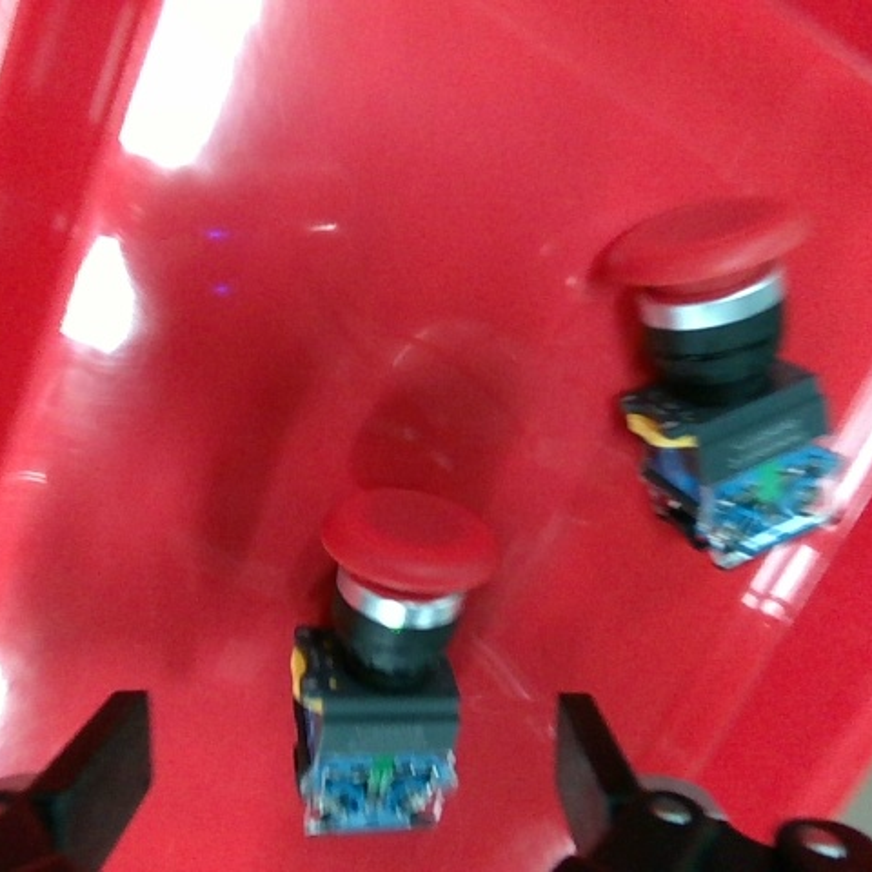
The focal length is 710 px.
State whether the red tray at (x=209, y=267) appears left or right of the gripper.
left
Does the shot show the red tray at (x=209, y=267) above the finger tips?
yes
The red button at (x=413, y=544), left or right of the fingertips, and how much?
right by 0.5 inches
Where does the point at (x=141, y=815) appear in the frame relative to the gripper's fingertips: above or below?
below
